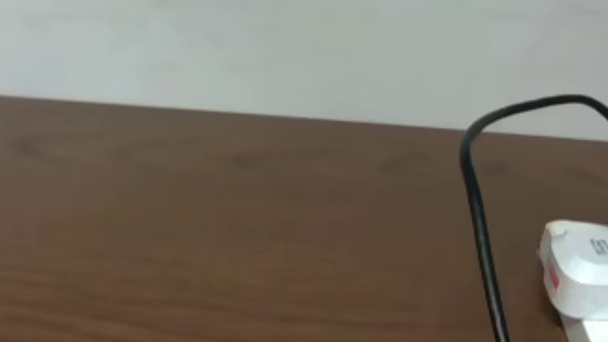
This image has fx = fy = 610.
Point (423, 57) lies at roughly 57.2cm from the camera.
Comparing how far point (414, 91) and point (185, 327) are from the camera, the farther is point (414, 91).
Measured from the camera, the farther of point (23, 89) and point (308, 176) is point (23, 89).
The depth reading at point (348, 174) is 50.8cm.
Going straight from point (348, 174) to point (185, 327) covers 20.9cm.
